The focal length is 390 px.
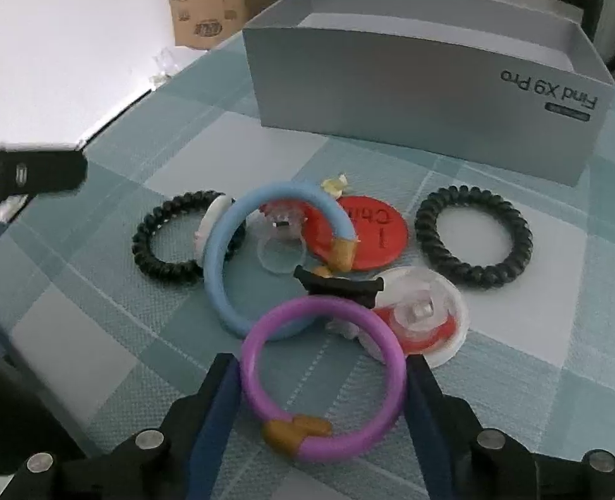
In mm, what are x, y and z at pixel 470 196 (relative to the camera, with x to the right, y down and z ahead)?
(73, -24, 163)

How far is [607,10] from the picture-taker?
2.078ft

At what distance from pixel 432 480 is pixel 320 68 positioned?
17.4 cm

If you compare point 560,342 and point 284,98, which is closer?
point 560,342

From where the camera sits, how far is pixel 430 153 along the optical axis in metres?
0.19

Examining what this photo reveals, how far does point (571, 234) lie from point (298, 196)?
126mm

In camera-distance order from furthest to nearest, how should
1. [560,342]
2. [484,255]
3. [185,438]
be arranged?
[484,255] → [560,342] → [185,438]

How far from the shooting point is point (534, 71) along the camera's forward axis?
133 millimetres

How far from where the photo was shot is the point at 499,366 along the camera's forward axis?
4.74 inches

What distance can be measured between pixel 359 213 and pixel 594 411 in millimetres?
124

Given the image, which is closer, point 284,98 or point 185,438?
point 185,438

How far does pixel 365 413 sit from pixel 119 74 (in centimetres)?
108.1

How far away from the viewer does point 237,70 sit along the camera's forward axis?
0.27 m

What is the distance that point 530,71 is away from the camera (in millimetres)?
134

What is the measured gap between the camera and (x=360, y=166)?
188 millimetres

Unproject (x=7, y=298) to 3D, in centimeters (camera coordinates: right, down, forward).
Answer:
(-15.9, 2.4, 16.1)

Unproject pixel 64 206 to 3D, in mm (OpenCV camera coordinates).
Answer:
(-143, -27, 197)

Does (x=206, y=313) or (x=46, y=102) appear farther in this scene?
(x=46, y=102)

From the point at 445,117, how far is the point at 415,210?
0.162 feet

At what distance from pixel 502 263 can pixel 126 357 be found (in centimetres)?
15.2

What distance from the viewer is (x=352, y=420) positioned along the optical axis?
4.59 inches

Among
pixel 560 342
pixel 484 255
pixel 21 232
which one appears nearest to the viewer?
pixel 560 342

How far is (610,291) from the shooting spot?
13.0 cm
